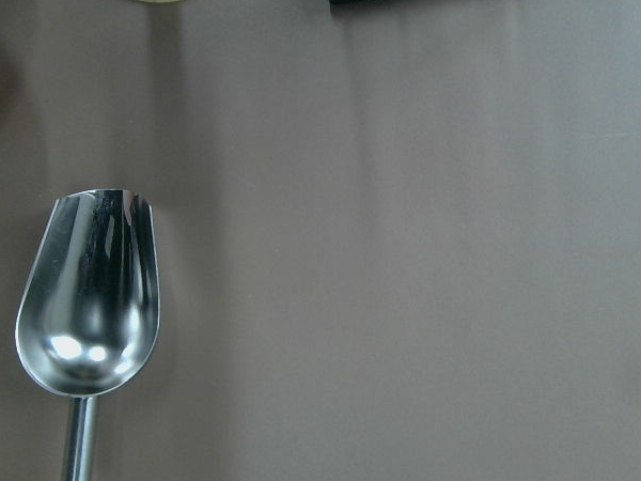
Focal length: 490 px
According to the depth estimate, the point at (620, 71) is 15 inches from the camera.
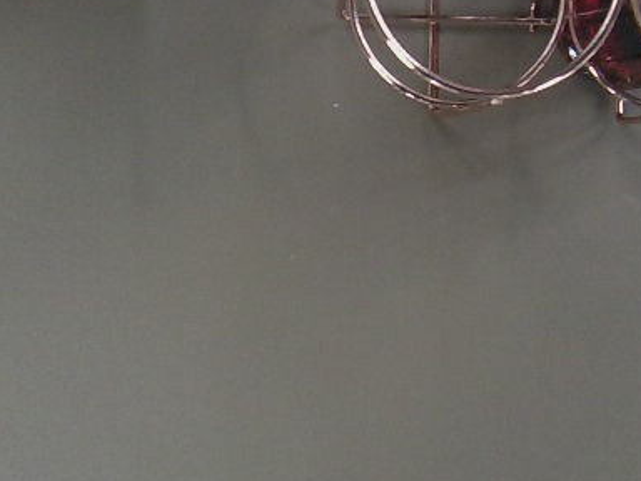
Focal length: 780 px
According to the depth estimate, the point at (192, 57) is 14 inches from the camera.
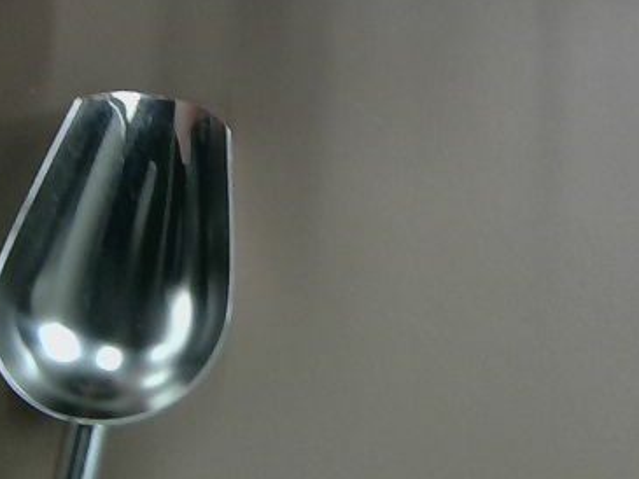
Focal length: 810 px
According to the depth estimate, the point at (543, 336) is 16 inches from the camera.
